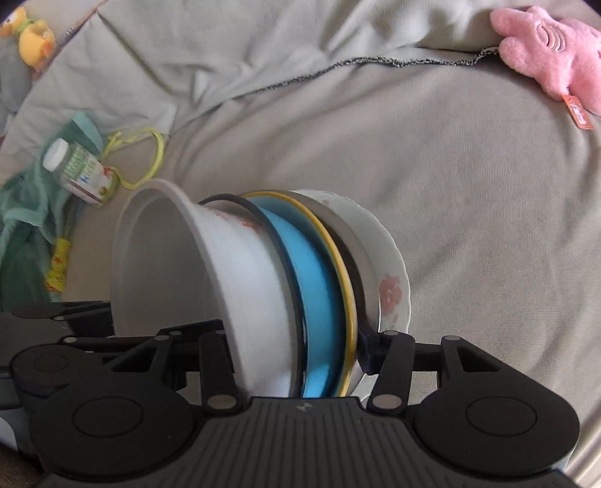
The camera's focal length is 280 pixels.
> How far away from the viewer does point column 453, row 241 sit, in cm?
21.8
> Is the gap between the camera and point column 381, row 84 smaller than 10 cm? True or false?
false
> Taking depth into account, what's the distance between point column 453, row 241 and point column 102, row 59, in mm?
618
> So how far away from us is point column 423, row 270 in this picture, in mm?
221
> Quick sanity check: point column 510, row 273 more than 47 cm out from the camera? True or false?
false
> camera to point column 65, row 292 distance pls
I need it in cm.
41.2
